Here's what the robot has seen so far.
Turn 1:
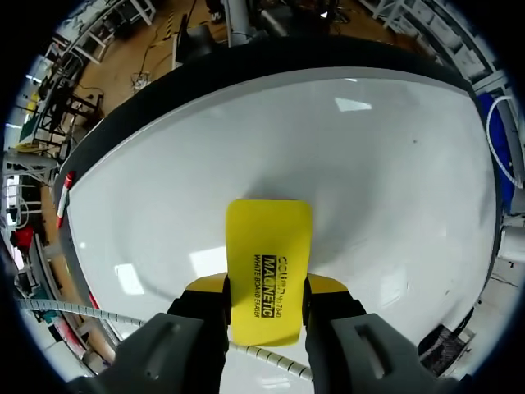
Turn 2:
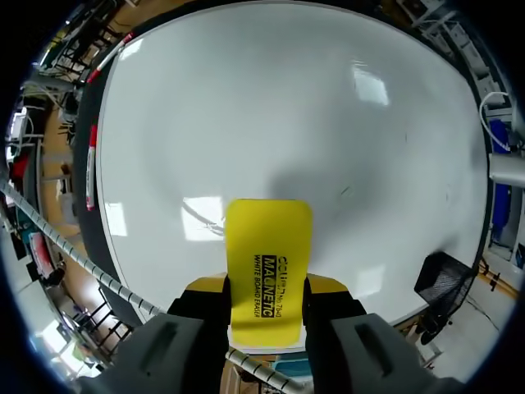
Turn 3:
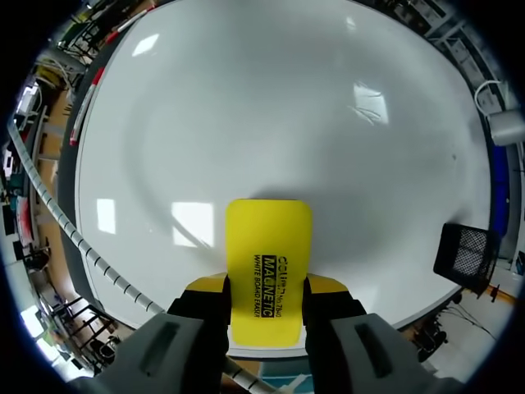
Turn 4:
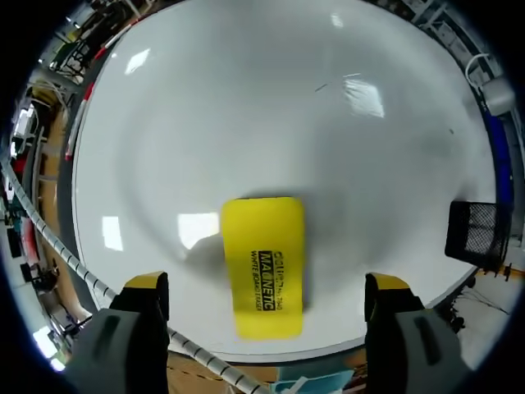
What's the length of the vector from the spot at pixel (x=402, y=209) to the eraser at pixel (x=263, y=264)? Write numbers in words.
thirteen centimetres
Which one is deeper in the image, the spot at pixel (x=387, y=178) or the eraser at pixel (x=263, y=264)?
the spot at pixel (x=387, y=178)
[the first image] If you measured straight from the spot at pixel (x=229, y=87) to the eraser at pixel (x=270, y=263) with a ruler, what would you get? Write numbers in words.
fifteen centimetres
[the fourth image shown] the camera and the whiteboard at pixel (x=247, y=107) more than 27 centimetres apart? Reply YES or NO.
NO
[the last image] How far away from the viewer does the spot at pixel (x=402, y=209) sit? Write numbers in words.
thirteen centimetres
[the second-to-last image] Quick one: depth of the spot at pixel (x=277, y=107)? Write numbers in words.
thirteen centimetres
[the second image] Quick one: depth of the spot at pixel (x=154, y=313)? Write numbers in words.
twenty centimetres
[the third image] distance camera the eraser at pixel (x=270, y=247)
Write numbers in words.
nine centimetres
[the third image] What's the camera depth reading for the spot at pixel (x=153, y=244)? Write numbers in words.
fourteen centimetres
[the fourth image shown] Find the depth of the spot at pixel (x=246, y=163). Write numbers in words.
thirteen centimetres
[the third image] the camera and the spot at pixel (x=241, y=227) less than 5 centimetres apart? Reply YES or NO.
NO
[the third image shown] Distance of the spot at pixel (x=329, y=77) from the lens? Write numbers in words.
thirteen centimetres
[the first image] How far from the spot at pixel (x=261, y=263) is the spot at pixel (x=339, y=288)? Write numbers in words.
four centimetres
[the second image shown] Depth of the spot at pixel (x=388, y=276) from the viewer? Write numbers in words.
nineteen centimetres
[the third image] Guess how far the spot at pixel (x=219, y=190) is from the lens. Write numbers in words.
thirteen centimetres
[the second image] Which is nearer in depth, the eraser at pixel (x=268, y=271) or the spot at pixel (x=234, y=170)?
the eraser at pixel (x=268, y=271)
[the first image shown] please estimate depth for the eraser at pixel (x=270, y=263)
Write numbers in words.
nine centimetres
